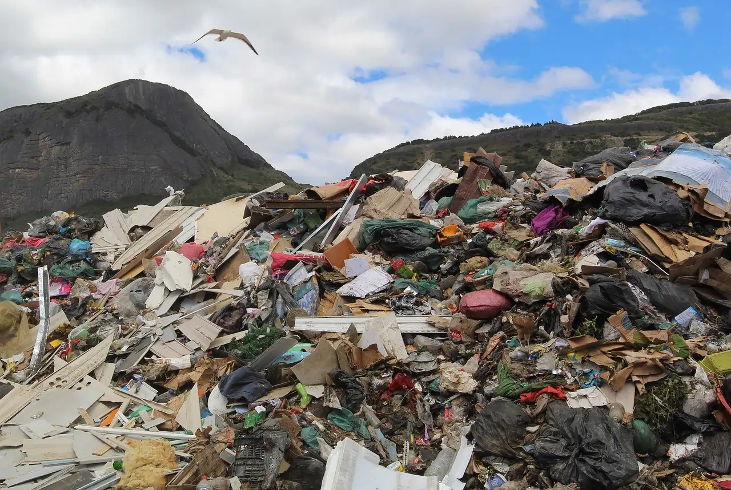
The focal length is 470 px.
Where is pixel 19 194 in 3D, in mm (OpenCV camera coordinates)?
(-35909, -5219, 49281)

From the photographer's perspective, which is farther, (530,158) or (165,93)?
(165,93)

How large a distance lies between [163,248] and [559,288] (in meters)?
7.43

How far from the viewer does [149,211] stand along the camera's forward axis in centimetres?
1078

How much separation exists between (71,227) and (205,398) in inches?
273

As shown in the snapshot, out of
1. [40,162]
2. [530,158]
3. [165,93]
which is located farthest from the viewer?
[165,93]

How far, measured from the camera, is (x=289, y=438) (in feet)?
12.1

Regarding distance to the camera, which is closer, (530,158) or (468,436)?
(468,436)

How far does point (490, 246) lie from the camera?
22.0 ft

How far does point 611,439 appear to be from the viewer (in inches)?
131

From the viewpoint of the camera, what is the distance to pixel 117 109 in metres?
55.7

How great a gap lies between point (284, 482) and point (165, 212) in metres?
8.68

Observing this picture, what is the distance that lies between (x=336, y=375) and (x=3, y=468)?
114 inches

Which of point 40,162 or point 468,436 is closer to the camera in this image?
point 468,436

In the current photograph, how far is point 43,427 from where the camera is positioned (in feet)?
14.9

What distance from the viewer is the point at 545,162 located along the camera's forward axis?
32.7 feet

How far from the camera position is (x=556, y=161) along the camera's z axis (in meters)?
27.9

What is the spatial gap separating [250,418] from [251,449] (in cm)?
77

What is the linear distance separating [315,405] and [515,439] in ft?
5.93

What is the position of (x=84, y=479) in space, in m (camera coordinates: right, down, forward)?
(-2.18, 1.82, 3.68)

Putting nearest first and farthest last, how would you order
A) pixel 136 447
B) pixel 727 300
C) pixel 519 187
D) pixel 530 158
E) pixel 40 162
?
pixel 136 447, pixel 727 300, pixel 519 187, pixel 530 158, pixel 40 162

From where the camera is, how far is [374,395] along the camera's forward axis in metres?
4.57

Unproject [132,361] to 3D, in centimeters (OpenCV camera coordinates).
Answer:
(-280, 140, 570)
